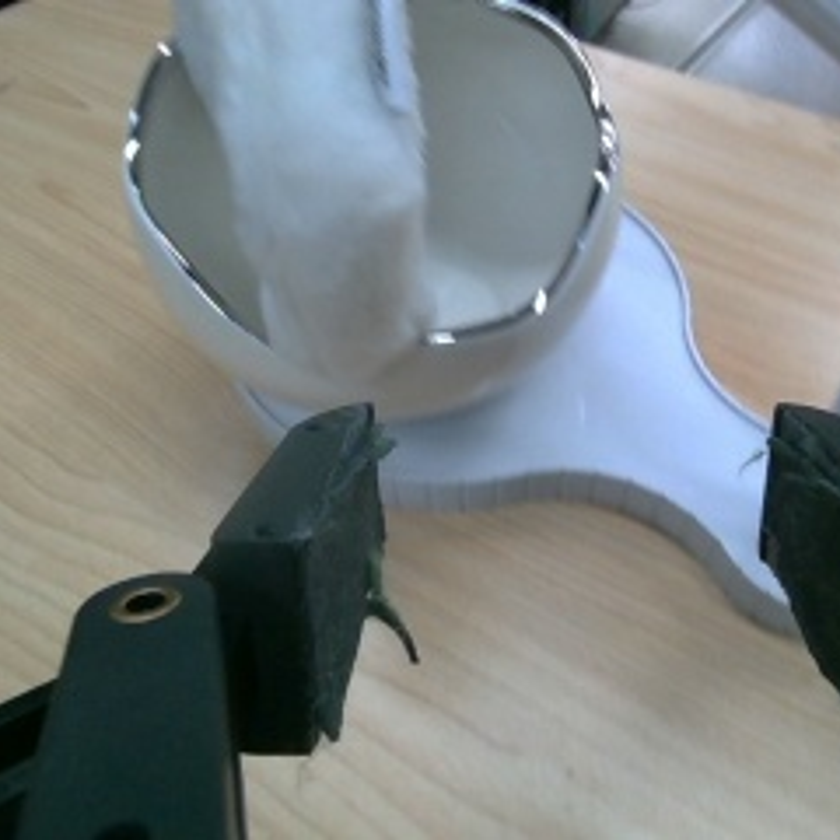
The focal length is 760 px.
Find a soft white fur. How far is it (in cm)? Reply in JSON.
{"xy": [320, 145], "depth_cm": 12.3}
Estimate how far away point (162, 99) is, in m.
0.195
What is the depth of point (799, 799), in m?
0.187
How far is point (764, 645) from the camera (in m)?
0.211
